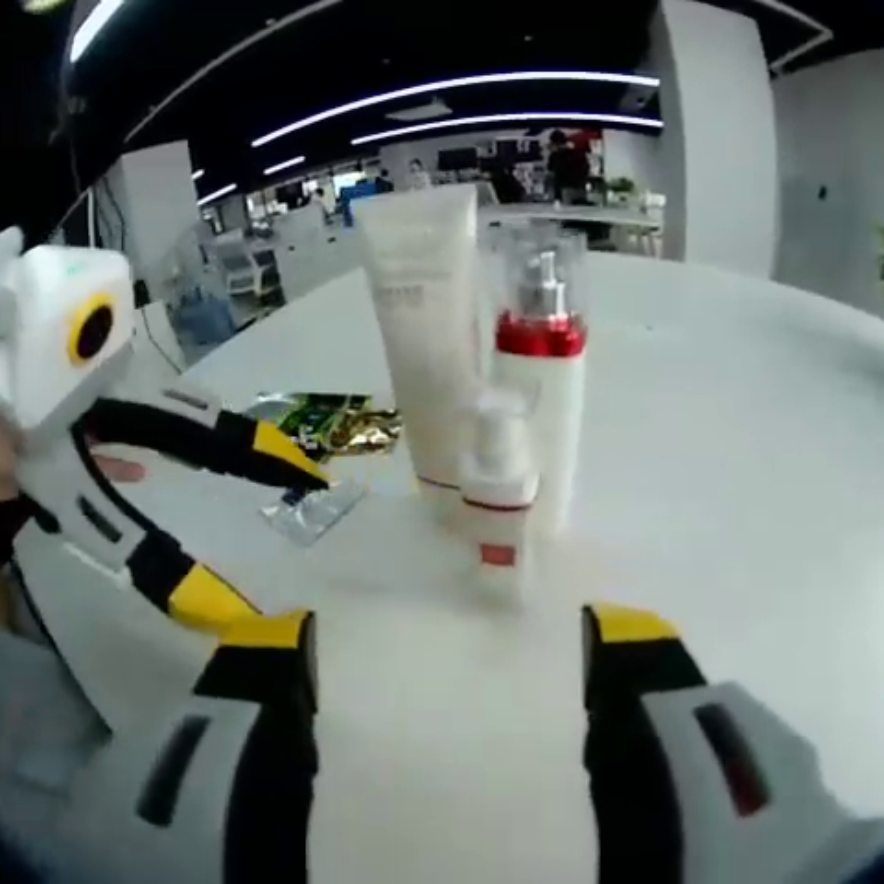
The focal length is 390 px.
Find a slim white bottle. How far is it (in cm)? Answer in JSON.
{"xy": [540, 330], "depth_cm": 14.5}
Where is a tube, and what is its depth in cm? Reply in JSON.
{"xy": [418, 234], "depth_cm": 14.3}
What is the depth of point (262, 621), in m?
0.09
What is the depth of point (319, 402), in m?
0.38
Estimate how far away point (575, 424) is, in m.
0.17
